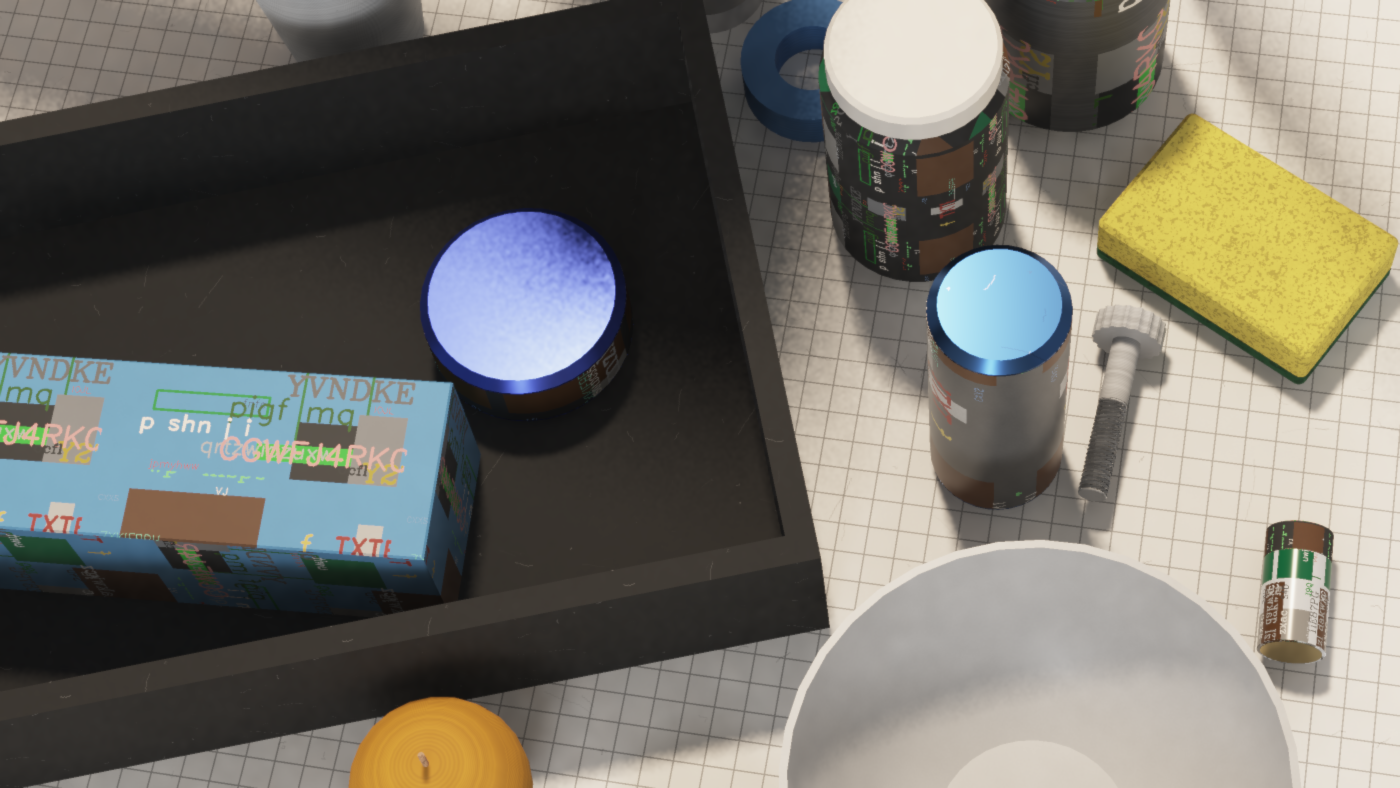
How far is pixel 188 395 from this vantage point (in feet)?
3.58

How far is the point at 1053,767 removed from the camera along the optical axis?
1.07 meters

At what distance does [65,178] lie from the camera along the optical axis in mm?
1177

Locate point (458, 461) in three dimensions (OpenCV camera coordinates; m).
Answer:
(-0.095, 0.027, 1.105)

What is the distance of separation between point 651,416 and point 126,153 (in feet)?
0.81

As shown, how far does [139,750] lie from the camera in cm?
109.3

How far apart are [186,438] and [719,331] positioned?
226mm

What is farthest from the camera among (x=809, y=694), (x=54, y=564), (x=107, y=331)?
(x=107, y=331)

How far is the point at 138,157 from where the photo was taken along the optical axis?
1173mm

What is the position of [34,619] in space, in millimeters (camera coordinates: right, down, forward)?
(-270, 92, 1135)

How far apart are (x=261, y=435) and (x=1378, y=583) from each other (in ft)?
1.44

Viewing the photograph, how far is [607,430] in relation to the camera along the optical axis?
114.8 centimetres

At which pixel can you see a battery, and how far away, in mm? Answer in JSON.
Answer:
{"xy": [1295, 592], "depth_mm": 1069}

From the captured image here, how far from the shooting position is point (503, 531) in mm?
1133

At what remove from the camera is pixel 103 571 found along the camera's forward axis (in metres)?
1.11

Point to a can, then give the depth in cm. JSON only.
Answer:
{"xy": [527, 314], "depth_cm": 113.4}

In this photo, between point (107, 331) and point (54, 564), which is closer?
point (54, 564)

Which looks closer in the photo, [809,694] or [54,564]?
[809,694]

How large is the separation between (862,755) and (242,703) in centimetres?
23.7
